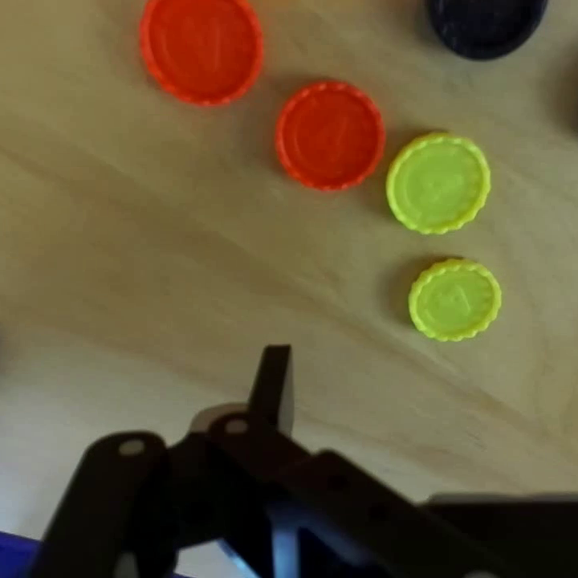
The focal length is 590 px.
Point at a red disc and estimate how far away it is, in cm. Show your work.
Pixel: (331, 136)
Endpoints: (273, 135), (384, 135)
Size in pixels = 384 − 273 = 111 px
True size ≈ 3.2 cm
Distance = focal length × true size / size in pixels = 590 × 3.2 / 111 = 17.0 cm
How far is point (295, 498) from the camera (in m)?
0.089
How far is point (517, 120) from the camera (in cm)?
17.7
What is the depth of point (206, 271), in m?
0.200
